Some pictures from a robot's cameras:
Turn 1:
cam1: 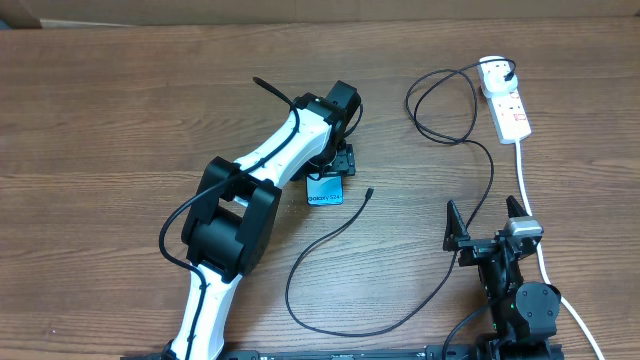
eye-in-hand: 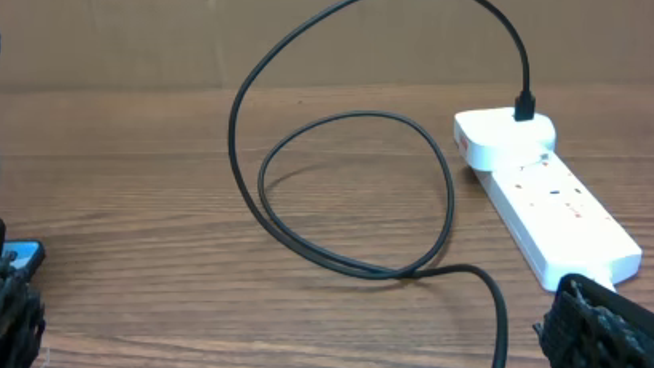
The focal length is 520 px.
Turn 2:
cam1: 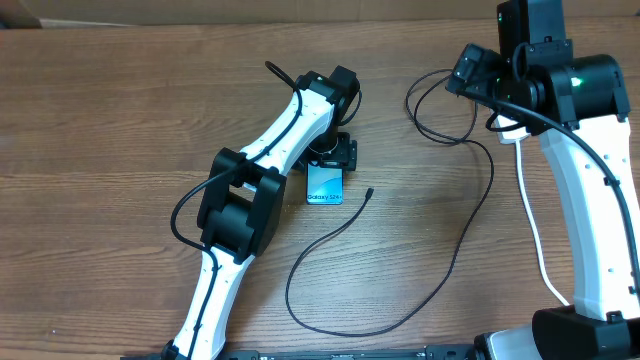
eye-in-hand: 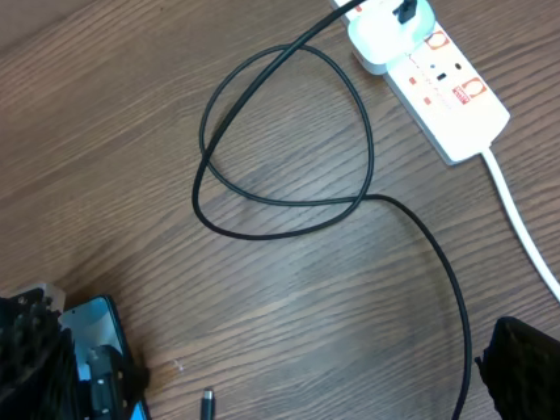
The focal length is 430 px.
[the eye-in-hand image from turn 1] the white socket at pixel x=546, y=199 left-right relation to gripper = right
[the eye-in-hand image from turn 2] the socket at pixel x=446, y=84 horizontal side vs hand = right
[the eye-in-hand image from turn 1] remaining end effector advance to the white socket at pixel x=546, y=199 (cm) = 23.7
